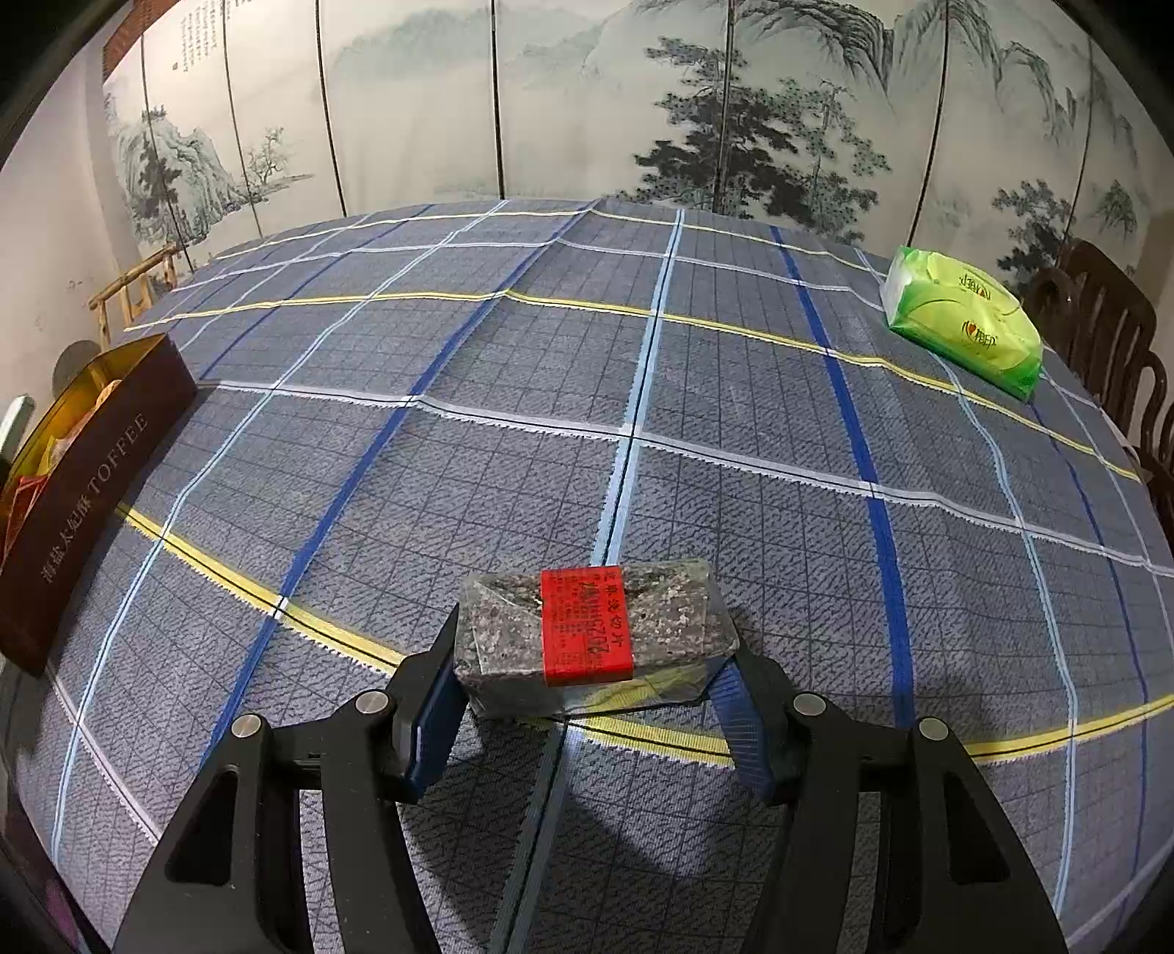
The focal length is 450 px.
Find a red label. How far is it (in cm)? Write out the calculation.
Location: (588, 632)
Edges: (542, 628), (628, 622)
Size in the image = √((628 − 542)² + (628 − 622)²) = 86 px
Real size ≈ 1.8 cm
Distance = focal length × real size / size in the image = 450 × 1.8 / 86 = 9.4 cm
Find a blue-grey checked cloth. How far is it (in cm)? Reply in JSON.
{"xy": [734, 470], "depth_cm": 16.6}
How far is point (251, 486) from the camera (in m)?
0.163
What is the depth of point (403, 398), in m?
0.197
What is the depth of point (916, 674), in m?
0.110
